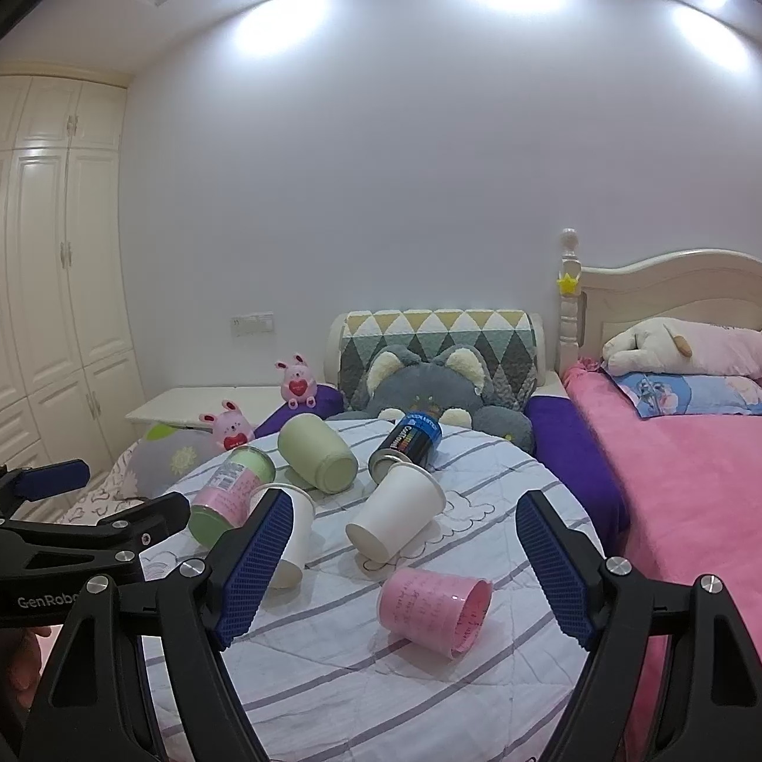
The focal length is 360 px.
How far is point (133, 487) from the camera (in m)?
1.026
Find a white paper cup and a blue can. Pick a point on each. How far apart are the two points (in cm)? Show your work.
White paper cup: at (407, 498), depth ≈ 32.8 cm
Blue can: at (414, 440), depth ≈ 43.1 cm
Difference across the image ≈ 4.4 cm
Depth difference = 43.1 − 32.8 = 10.3 cm
Distance = √(difference across the image² + depth difference²) = √(4.4² + 10.3²) = 11.2 cm
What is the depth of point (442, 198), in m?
1.094
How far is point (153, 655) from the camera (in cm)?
19.0
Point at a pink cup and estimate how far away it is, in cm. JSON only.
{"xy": [433, 609], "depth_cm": 21.1}
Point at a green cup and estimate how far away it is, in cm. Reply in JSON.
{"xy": [313, 448], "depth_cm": 42.3}
